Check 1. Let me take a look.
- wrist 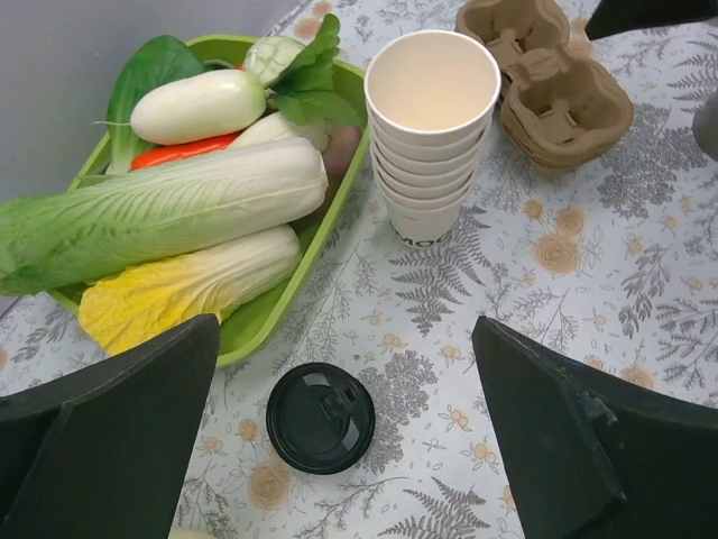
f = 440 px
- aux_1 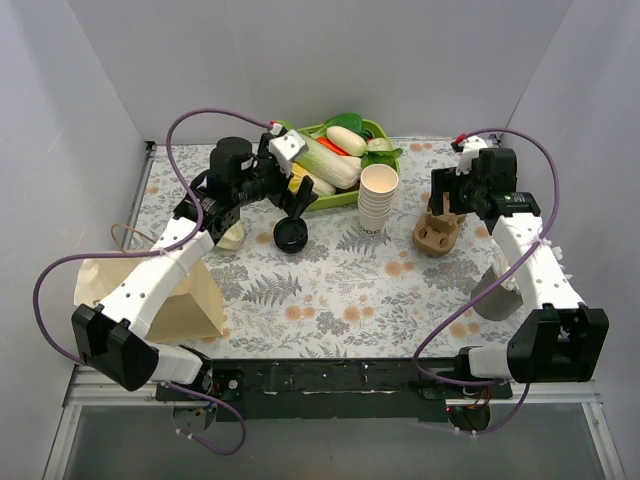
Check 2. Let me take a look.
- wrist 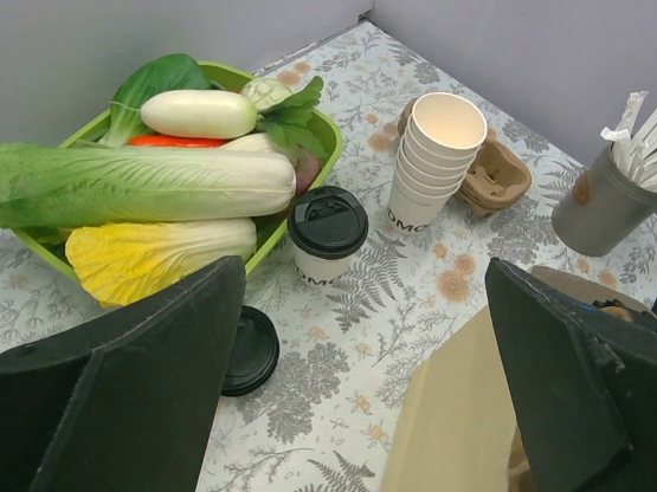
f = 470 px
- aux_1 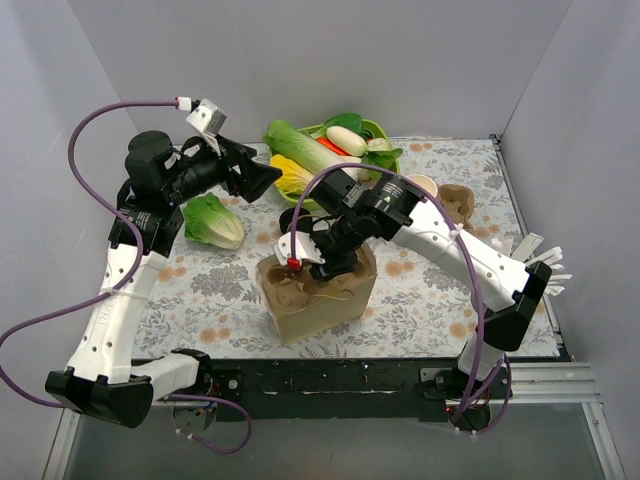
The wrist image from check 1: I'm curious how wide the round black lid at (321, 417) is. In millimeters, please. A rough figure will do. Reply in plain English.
97 millimeters wide.
